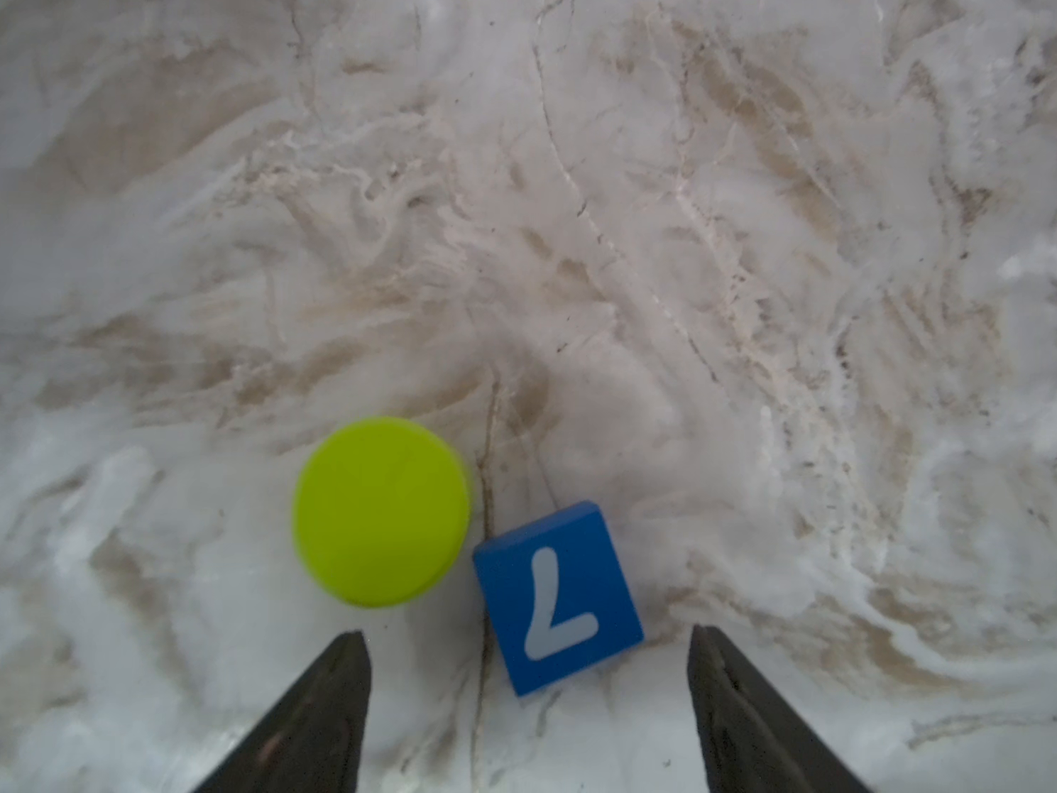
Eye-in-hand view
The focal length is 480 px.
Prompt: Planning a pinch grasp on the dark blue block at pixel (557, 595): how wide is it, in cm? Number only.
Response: 3.0

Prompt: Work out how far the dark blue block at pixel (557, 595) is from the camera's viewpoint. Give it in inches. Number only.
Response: 4.1

